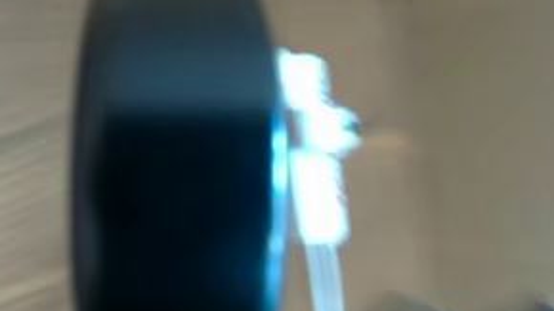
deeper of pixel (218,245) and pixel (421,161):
pixel (421,161)
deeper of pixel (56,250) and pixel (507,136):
pixel (507,136)
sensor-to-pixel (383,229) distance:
941 mm
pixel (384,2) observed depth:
1008 mm
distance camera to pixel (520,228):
993 mm
